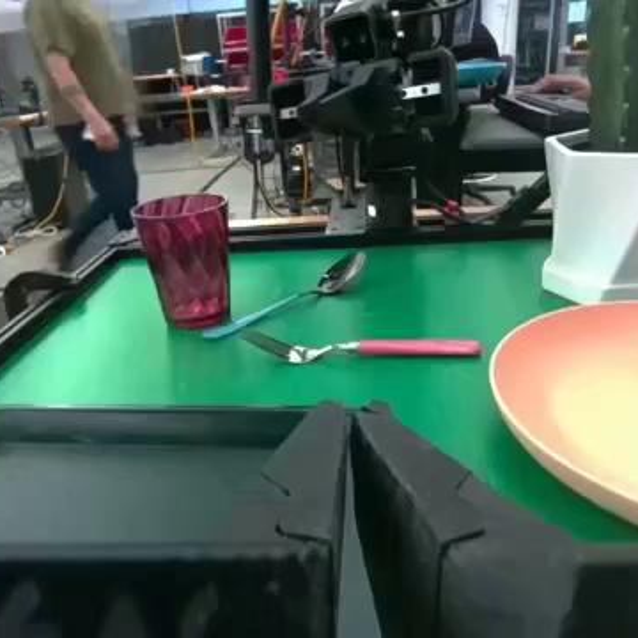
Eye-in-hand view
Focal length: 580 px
Query: Seen from the camera, would moving leftward make the gripper's sideways miss of the cup worse?
Result: no
Query: Is the cup lost if only the left half of the frame is kept?
Result: no
